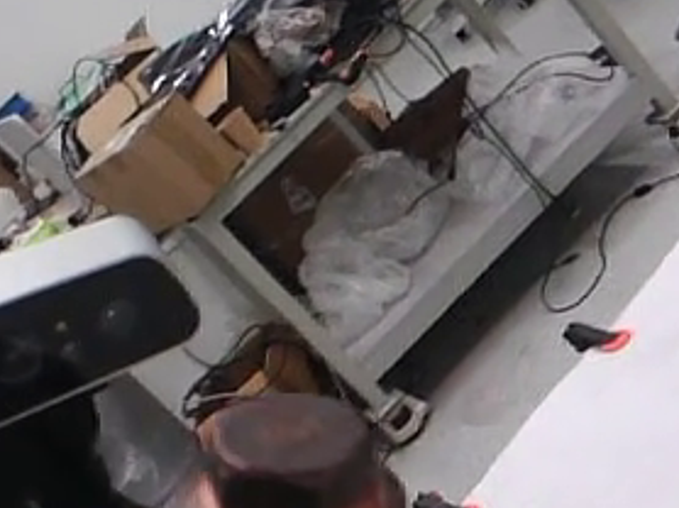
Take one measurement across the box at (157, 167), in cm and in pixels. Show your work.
Physical size ≈ 19.1 cm
Edges: (122, 132), (198, 208)
Apparent size = √((198 - 122)² + (208 - 132)²) = 107 px
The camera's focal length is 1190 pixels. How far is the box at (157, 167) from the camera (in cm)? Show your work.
Depth = focal length · physical size / apparent size = 1190 · 19.1 / 107 = 212.4 cm
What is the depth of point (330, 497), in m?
0.10
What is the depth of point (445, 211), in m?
2.51
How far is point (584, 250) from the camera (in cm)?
226.9
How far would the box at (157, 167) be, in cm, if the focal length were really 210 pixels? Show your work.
Depth = focal length · physical size / apparent size = 210 · 19.1 / 107 = 37.5 cm
